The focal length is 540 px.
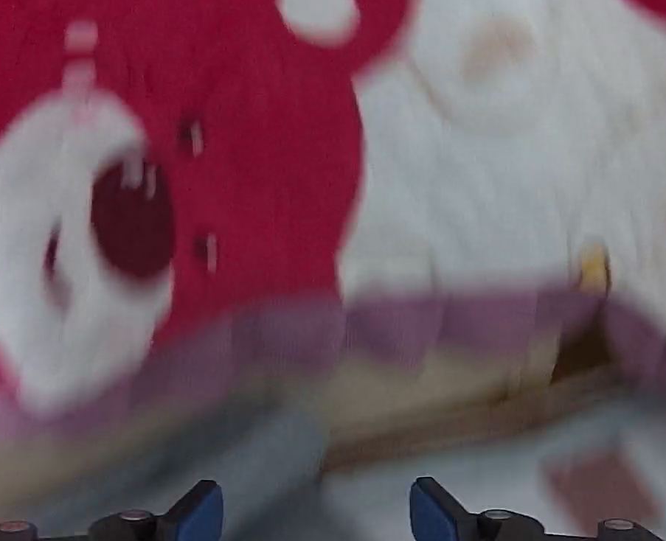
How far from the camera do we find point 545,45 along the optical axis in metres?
0.249

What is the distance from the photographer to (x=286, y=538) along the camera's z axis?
0.246 metres

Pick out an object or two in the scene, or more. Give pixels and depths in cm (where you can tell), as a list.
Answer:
- blanket (507,116): 25.3 cm
- grey garment (279,455)

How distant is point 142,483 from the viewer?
0.840 feet

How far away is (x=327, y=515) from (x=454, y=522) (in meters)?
0.185

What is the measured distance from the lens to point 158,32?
0.629ft

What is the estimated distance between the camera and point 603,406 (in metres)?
0.340

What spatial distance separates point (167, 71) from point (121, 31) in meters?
0.025

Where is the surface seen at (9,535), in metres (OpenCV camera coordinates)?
(-0.054, 0.042, 0.074)

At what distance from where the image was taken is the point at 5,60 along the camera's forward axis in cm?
16.8

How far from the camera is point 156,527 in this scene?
91mm

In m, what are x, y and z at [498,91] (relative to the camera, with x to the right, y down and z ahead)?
(0.078, -0.087, 0.249)

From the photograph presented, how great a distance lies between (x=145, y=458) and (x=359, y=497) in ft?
0.373

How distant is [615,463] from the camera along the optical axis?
11.69 inches

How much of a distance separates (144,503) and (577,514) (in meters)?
0.233
